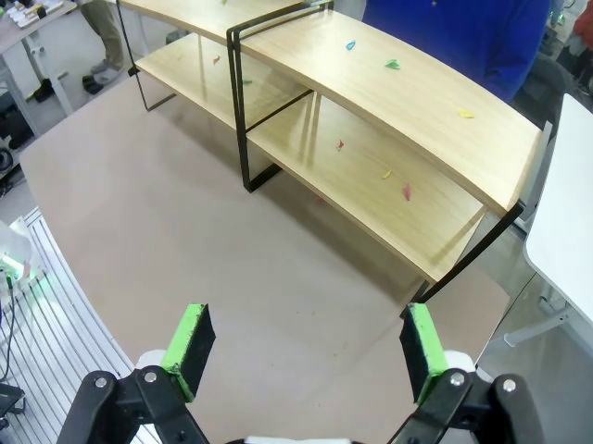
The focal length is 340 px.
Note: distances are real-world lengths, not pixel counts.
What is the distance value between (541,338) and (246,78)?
163.7 cm

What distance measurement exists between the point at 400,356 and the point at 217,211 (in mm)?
451

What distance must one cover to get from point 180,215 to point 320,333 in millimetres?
363

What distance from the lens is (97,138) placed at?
0.763 meters

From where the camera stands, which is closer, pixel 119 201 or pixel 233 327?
pixel 233 327

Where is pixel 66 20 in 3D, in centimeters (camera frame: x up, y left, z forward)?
(243.2, 269.2, 267.3)

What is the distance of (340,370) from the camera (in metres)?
0.524

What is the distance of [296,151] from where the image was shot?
21.52 inches

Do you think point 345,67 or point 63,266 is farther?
point 63,266

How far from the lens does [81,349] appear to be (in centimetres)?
62.8

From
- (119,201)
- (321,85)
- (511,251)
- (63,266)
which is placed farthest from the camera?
(511,251)

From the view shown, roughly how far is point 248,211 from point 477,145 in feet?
1.507

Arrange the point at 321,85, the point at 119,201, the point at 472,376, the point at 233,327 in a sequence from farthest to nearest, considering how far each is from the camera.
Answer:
the point at 119,201 > the point at 233,327 > the point at 321,85 > the point at 472,376

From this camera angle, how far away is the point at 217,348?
531mm

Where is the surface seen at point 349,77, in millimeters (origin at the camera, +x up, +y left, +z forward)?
(182, -64, 370)

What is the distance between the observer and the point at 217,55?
694 millimetres

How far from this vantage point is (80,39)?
7.763 feet

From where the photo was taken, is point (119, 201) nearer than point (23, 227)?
Yes

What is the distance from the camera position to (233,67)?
0.435 meters

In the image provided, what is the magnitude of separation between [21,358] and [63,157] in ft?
1.763

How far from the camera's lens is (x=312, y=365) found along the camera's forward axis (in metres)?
0.526

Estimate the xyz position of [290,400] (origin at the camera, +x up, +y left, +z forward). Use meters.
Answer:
(-0.279, 0.010, 0.494)

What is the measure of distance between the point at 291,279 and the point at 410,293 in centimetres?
22.5
